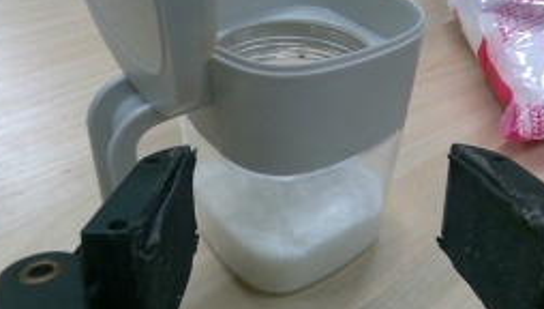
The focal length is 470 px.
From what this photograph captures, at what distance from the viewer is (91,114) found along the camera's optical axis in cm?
14.0

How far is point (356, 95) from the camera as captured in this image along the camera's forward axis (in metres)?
0.133

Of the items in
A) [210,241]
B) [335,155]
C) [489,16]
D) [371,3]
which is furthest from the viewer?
[489,16]

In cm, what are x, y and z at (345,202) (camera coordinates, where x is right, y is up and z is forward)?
(2.7, -1.8, 17.0)

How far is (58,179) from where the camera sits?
0.239 meters

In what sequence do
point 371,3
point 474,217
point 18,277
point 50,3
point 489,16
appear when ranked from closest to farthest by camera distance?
point 18,277 → point 474,217 → point 371,3 → point 489,16 → point 50,3

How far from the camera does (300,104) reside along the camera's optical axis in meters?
0.128

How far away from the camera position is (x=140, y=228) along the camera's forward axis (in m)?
0.072

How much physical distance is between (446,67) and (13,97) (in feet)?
0.956

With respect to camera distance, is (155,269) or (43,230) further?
(43,230)

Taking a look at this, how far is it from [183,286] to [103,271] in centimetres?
2.2

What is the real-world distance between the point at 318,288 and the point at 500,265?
11.9 cm

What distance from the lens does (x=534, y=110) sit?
0.245 metres

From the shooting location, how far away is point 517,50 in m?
0.270

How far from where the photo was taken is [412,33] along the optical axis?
0.136 metres

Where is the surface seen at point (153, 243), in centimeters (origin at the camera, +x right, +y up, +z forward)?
(-1.9, -1.4, 7.4)

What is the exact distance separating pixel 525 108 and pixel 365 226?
0.129 meters

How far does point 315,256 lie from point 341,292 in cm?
2.3

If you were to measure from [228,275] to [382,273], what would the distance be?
0.213 feet

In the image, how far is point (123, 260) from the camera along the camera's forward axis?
7.0 cm

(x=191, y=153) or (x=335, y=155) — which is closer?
(x=191, y=153)

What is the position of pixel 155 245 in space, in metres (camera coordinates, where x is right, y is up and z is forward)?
(-0.018, -0.014, 0.074)

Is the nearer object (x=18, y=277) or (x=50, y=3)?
(x=18, y=277)
